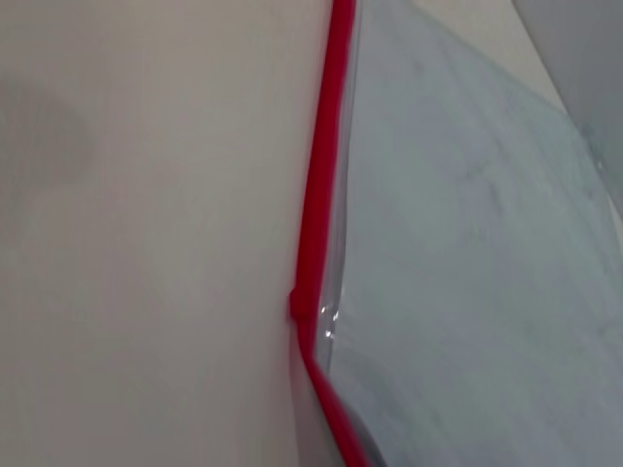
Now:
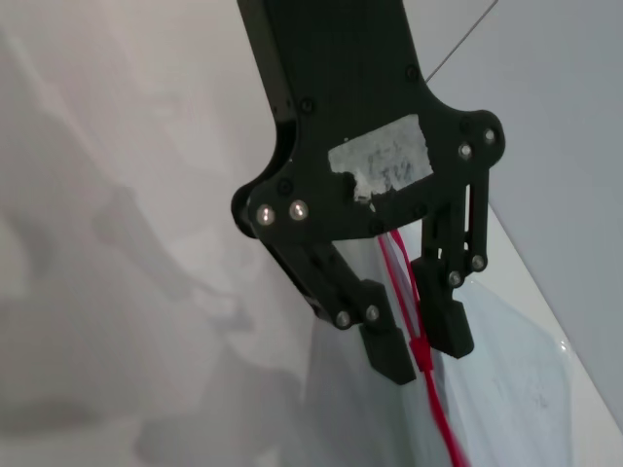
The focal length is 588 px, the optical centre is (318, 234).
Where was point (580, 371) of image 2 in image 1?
[598, 186]
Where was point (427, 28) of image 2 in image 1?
out of view
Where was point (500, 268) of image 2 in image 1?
[522, 72]
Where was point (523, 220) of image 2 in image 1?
[551, 23]
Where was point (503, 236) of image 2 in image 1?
[526, 43]
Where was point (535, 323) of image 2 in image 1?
[555, 133]
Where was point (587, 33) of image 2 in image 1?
out of view
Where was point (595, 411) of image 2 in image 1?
[610, 225]
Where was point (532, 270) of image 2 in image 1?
[555, 81]
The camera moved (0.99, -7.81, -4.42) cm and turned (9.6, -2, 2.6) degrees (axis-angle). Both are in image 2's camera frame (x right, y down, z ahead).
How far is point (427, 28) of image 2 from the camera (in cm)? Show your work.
Match in image 1: out of view, so can't triangulate
Depth by eye ~ 59.6 cm
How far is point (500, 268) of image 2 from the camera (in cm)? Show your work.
Match in image 1: (522, 72)
Lens distortion: small
With the camera's turn undone = (522, 72) rotated by (-9.6, 2, -2.6) degrees = (533, 164)
Parallax in y = 164 - 268 = -104 px
Pixels from centre = 164 - 234 = -70 px
Depth = (focal length * move down - pixels from centre * move ahead) / parallax = (588 * (-7.81) - (-70) * (-4.42)) / (-104) = (-4592.28 - 309.4) / (-104) = -4901.68 / (-104) = 47.1 cm
